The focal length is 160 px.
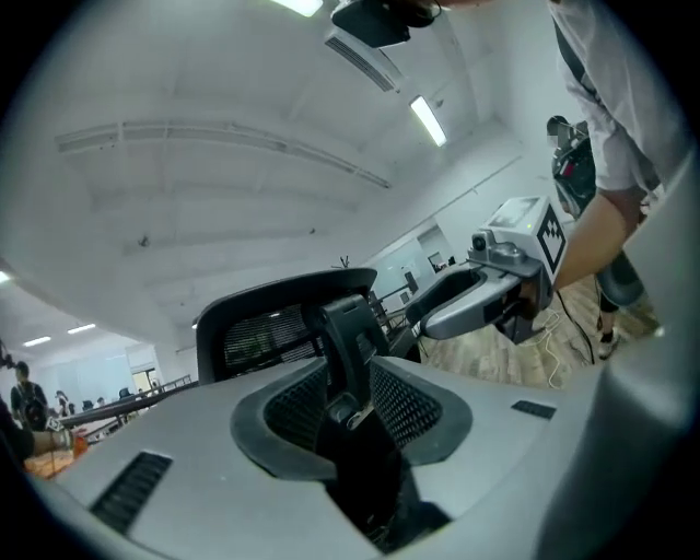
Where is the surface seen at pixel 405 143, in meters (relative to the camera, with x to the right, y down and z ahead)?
(1.355, -3.337, 3.342)

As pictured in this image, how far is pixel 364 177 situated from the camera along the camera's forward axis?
403.9cm

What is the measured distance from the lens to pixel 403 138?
3146 mm

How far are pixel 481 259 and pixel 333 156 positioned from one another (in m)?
3.788

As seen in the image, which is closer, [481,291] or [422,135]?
[481,291]

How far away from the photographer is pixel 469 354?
1927 millimetres

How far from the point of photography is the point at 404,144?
3.369m

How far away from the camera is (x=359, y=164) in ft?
11.719

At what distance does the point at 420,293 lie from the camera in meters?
0.174

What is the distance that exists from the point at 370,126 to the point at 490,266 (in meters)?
3.928

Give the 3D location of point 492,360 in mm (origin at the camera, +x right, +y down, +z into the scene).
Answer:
(1737, 1016, 1526)

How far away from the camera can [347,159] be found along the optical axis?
327.1 cm

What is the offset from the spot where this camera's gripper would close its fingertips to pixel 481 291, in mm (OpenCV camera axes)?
(99, -42, 4)

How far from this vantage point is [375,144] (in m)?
3.162

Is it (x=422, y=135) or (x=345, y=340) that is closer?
(x=345, y=340)

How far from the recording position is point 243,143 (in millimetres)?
1857

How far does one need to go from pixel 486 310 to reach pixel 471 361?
2.494m

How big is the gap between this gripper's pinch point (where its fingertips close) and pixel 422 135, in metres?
4.997

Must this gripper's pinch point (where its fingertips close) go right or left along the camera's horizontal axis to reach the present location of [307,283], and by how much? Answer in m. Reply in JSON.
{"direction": "left", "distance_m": 0.061}

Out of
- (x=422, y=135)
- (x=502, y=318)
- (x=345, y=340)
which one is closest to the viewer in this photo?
(x=502, y=318)

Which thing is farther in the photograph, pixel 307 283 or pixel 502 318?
pixel 307 283

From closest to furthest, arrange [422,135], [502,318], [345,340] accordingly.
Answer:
[502,318]
[345,340]
[422,135]

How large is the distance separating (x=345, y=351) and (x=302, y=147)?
133.82 inches

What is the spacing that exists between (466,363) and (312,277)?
2.528 metres

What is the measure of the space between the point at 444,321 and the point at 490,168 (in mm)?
5337

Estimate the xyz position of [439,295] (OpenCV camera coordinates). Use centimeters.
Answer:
(10.1, 2.1, 17.5)
